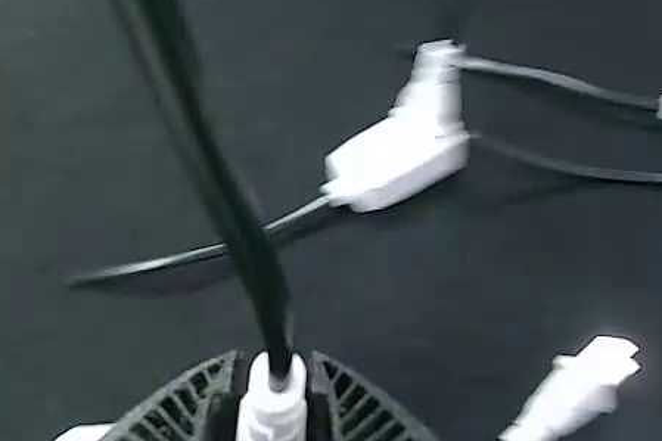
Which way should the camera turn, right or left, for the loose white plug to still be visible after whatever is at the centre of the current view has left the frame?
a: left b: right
b
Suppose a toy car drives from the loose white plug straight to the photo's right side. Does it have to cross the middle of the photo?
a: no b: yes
a
